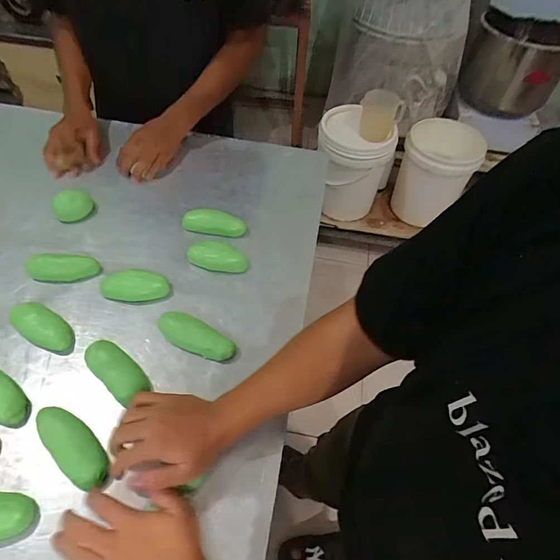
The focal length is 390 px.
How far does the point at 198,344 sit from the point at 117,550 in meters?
0.248

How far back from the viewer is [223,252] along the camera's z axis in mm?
628

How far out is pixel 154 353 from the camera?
1.780 ft

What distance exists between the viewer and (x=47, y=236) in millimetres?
667

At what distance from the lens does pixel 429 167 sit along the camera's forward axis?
1.431 metres

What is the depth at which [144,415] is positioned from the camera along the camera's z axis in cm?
44.2

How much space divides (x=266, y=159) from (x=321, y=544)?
1.050 m

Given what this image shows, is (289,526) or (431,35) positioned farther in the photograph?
(431,35)

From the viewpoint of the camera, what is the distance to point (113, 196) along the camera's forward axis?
2.374 ft

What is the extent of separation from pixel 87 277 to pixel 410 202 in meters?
1.301

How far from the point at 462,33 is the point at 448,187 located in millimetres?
564

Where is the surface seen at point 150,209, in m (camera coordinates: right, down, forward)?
(-0.240, -0.131, 0.718)

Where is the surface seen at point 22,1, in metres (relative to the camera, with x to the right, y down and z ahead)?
(-1.045, -1.129, 1.570)

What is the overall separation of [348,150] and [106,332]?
1.160 meters

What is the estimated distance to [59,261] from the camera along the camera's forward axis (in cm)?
60.6

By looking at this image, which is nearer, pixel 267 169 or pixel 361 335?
pixel 361 335

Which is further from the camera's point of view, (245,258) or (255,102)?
(255,102)

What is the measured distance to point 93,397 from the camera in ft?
1.686

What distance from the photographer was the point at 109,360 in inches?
20.23

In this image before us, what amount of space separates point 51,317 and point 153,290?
0.143m

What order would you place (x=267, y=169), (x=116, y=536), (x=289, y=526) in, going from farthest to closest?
1. (x=289, y=526)
2. (x=267, y=169)
3. (x=116, y=536)

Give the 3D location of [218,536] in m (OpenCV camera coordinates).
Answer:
(-0.068, 0.285, 0.430)

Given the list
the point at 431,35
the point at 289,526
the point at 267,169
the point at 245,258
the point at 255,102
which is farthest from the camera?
the point at 255,102
